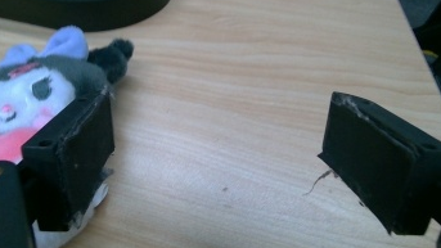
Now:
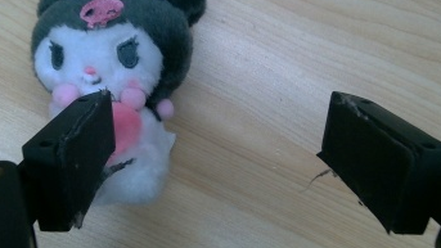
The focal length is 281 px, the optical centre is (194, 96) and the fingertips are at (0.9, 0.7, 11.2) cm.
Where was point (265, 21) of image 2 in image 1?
[189, 82]
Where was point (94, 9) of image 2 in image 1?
[20, 69]
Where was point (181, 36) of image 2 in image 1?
[95, 77]
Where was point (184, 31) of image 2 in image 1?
[99, 75]
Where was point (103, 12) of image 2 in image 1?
[26, 68]
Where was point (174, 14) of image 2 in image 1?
[90, 65]
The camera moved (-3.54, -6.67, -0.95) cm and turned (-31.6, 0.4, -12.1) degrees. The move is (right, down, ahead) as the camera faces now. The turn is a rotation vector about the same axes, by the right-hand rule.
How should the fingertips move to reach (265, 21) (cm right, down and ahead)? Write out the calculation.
In image 1: (189, 82)
Lens distortion: small
Without the rotation = (189, 82) rotated by (31.6, -0.4, 12.1) degrees = (209, -97)
Disparity in y = -97 - 21 = -118 px
Pixels from centre = -97 - 96 = -193 px
Depth = (focal length * move down - pixels from centre * move ahead) / disparity = (281 * (-6.67) - (-193) * (-0.95)) / (-118) = (-1874.27 - 183.35) / (-118) = -2057.62 / (-118) = 17.4 cm
Right of the camera = (x - centre x) * depth / focal length = (265 - 194) * 17.4 / 281 = 4.4 cm
Down from the camera = (y - centre y) * depth / focal length = (21 - 96) * 17.4 / 281 = -4.6 cm
Offset = (right, down, depth) - fingertips = (4.4, -4.6, 17.4) - (0.9, 0.7, 11.2) = (3.5, -5.3, 6.2) cm
Between the fingers? no
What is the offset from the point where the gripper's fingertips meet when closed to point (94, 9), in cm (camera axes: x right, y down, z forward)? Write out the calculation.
In image 1: (20, 69)
Lens distortion: small
Without the rotation = (20, 69) rotated by (31.6, -0.4, 12.1) degrees = (-4, -170)
Disparity in y = -170 - 9 = -179 px
Pixels from centre = -170 - 96 = -266 px
Depth = (focal length * move down - pixels from centre * move ahead) / disparity = (281 * (-6.67) - (-266) * (-0.95)) / (-179) = (-1874.27 - 252.7) / (-179) = -2126.97 / (-179) = 11.9 cm
Right of the camera = (x - centre x) * depth / focal length = (94 - 194) * 11.9 / 281 = -4.2 cm
Down from the camera = (y - centre y) * depth / focal length = (9 - 96) * 11.9 / 281 = -3.7 cm
Offset = (right, down, depth) - fingertips = (-4.2, -3.7, 11.9) - (0.9, 0.7, 11.2) = (-5.1, -4.4, 0.7) cm
Between the fingers? no
